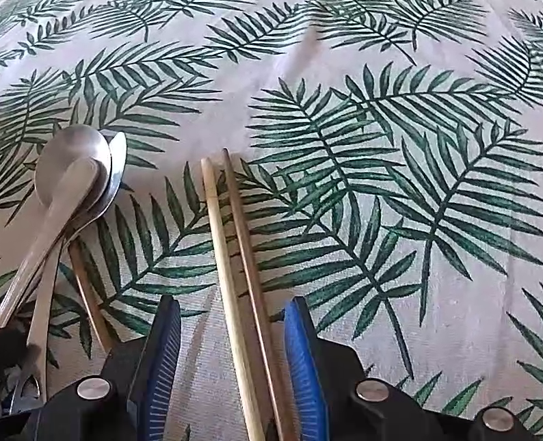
(1) How much distance separates the camera from the spot at pixel x=232, y=115 (cm)? Tell me briefly.
Solution: 23.6 centimetres or so.
(2) Work out whether the spot at pixel x=479, y=15 or the spot at pixel x=41, y=333 is the more distant one. Tell me briefly.
Solution: The spot at pixel x=479, y=15.
(3) depth from camera for the spot at pixel x=231, y=206
Answer in cm. Tell me briefly.
Solution: About 19.2 centimetres.
(4) Give the depth of the spot at pixel x=371, y=352 relative to the camera. Answer in cm. Tell me briefly.
Solution: I'd say 14.9 centimetres.
